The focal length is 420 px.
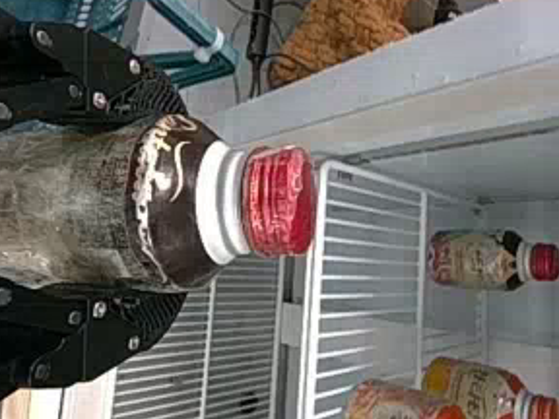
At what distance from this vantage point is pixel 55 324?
0.120 metres

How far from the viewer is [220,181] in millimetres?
141

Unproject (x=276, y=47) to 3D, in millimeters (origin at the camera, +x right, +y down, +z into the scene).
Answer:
(-7, -523, 1357)

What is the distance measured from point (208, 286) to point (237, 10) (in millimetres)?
890

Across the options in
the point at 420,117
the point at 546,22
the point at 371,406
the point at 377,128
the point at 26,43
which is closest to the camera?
the point at 26,43

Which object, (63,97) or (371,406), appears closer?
(63,97)

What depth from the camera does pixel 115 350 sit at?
0.140 meters

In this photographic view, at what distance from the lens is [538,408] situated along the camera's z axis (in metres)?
0.370

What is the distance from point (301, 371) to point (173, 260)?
256mm

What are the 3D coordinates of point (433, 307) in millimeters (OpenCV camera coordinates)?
(212, 135, 562)

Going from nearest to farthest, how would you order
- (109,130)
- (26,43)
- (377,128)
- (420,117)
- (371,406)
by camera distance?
(26,43)
(109,130)
(420,117)
(377,128)
(371,406)

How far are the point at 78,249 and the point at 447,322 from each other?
535 millimetres

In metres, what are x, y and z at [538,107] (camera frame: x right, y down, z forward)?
(0.158, -0.062, 0.239)

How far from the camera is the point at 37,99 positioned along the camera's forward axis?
0.385 feet

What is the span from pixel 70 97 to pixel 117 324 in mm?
71

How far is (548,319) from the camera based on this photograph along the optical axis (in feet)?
1.681

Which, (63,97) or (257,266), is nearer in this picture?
(63,97)

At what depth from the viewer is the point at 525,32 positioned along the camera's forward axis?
0.651 feet

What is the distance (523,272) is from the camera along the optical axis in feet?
1.287

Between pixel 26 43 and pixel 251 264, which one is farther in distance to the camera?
pixel 251 264

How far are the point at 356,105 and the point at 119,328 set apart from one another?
0.678ft

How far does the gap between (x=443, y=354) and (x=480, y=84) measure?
0.424 metres

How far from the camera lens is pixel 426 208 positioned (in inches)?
18.59
